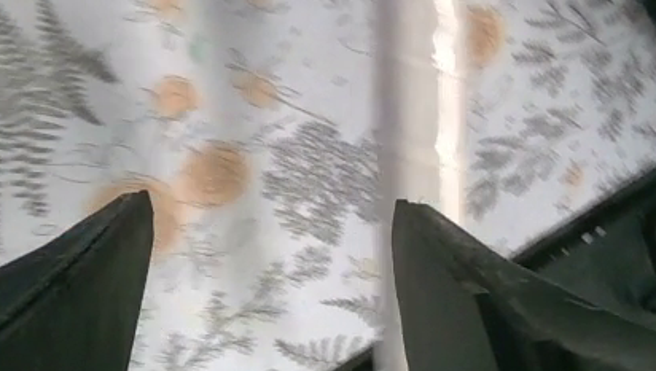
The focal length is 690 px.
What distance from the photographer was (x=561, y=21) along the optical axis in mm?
360

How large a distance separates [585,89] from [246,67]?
0.19 m

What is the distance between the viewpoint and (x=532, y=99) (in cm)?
36.2

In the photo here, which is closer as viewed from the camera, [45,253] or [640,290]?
[45,253]

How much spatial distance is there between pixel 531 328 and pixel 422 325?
4.4 cm

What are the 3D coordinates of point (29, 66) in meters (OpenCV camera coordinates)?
(-0.121, -0.048, 0.267)

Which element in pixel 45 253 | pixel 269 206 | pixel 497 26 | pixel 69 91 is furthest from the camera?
pixel 497 26

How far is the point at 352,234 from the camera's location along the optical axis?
337 millimetres

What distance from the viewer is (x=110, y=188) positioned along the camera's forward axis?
289 millimetres

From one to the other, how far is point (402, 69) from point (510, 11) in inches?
7.45

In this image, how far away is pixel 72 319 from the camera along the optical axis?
9.9 cm

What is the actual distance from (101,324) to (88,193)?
183 mm

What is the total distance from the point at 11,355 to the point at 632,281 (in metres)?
0.39

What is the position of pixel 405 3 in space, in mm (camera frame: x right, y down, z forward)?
(20, -47, 177)

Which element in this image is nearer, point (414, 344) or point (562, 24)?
point (414, 344)

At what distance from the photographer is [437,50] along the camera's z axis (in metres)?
0.18

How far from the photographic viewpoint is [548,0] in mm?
355

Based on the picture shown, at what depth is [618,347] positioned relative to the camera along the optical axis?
74mm

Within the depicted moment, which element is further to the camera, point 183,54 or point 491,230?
point 491,230

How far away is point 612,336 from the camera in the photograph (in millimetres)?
80

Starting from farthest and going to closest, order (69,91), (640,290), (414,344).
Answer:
(640,290) > (69,91) > (414,344)

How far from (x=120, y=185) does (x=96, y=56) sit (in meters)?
0.06

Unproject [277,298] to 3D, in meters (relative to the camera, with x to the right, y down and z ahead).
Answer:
(-0.024, 0.053, 0.328)
